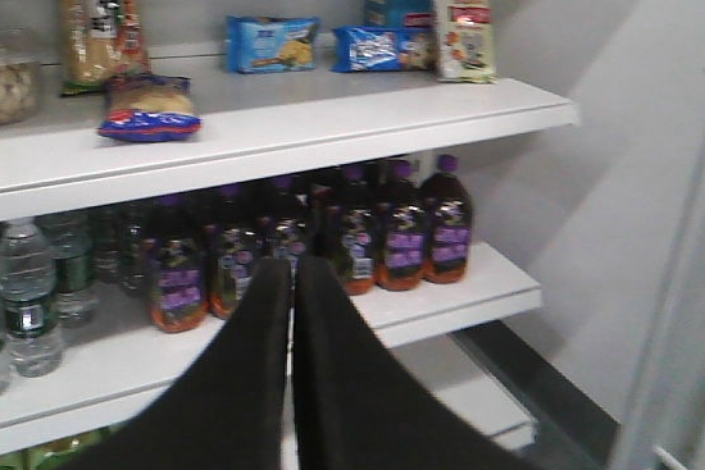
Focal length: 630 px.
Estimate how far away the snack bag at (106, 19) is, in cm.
83.5
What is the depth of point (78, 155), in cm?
69.0
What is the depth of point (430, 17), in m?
1.050
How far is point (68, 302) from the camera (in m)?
0.862
